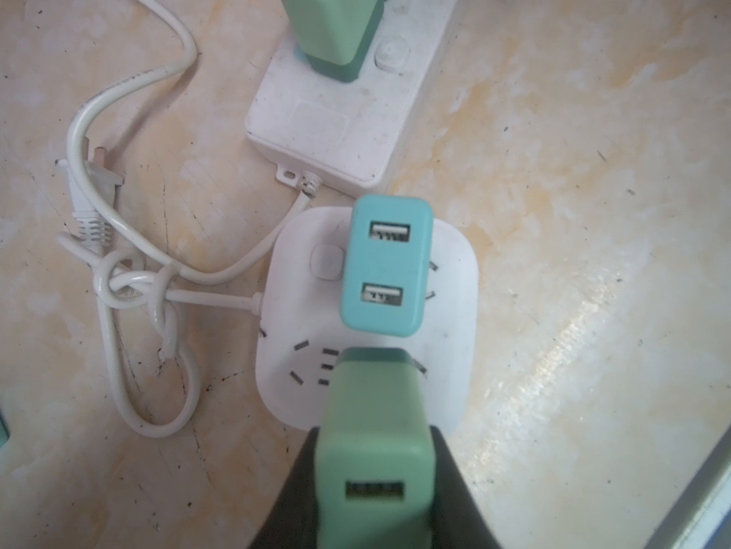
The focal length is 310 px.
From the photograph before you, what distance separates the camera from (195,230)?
0.19 meters

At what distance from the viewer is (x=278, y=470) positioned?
0.555ft

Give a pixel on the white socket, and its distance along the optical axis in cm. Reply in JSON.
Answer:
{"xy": [450, 333], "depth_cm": 12.7}

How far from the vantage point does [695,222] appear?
146 mm

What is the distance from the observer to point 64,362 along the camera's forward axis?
19.8 cm

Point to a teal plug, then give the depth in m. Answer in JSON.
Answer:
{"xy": [386, 266], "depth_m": 0.092}

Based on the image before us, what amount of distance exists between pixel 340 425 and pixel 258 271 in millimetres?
131

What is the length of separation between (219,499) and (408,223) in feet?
0.59

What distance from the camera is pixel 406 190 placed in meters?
0.17

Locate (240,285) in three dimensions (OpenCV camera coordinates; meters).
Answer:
(-0.073, 0.006, 0.183)

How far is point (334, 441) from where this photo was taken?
0.212 feet

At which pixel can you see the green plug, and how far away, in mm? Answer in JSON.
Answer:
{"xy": [372, 417], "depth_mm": 71}

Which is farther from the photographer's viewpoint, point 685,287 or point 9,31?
point 9,31

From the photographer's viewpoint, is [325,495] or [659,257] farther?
[659,257]

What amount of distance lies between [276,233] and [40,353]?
17.1 centimetres

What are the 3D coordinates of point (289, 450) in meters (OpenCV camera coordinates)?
(-0.041, 0.089, 0.169)

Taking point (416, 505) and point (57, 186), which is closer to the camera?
point (416, 505)

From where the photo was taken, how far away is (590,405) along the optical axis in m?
0.15

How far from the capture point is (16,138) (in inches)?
8.73
